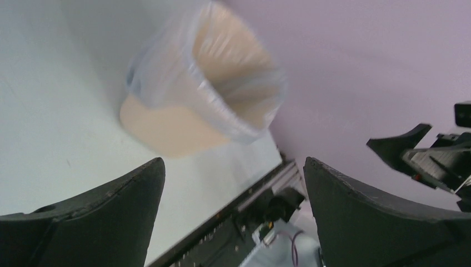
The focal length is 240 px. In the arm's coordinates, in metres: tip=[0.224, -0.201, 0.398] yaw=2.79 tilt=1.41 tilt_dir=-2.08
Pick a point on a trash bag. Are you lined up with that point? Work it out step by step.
Trash bag: at (190, 68)
Spot straight below the gripper: (77, 219)
Offset right in the image ≈ 0.030 m
Offset up in the image ≈ 0.171 m
Image right, in the arm's axes = (cos(yaw), sin(yaw)) = (cos(2.79), sin(2.79)) = (-0.939, 0.344)
Image up, in the arm's axes = (-sin(yaw), cos(yaw)) = (-0.344, -0.939)
Move = offset right × image right + offset up × image up = 0.030 × (-0.939, 0.344) + 0.171 × (-0.344, -0.939) = (-0.087, -0.150) m
Target = tip + move = (0.224, -0.201) + (-0.087, -0.150) = (0.137, -0.351) m
Length of the move = √((-0.087)² + (-0.150)²) = 0.173 m
Lined up (within 0.02 m)? 0.173 ≥ 0.02, so no
